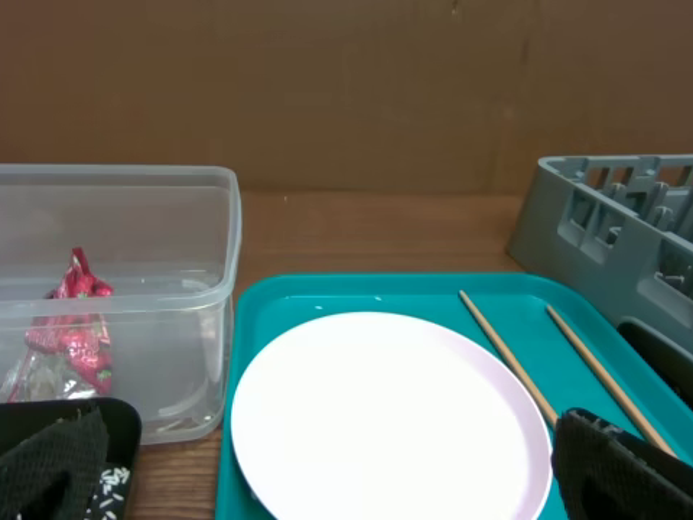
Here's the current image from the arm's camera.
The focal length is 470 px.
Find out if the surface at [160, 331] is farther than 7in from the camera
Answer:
Yes.
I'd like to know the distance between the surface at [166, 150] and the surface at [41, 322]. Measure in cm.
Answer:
39.9
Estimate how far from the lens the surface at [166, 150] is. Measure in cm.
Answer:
57.2
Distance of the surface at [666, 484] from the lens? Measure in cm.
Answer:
6.6
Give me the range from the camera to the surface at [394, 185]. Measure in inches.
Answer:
24.9
